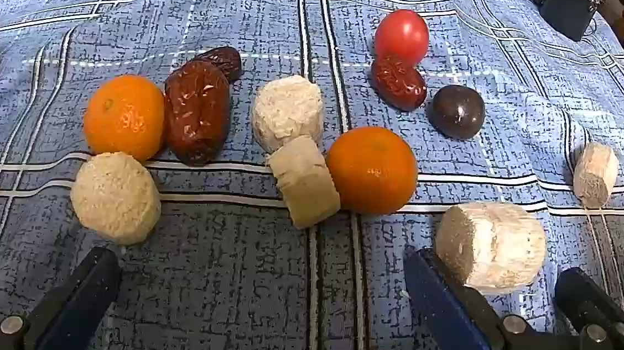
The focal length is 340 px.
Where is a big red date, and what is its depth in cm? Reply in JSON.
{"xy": [197, 111], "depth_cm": 12.4}
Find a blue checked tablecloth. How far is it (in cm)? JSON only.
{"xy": [243, 332], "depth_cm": 9.8}
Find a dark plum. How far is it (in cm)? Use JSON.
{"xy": [457, 111], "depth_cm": 13.5}
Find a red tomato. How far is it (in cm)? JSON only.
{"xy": [402, 35], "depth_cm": 15.5}
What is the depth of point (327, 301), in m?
0.104
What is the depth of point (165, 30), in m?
0.190
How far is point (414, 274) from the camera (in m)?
0.099
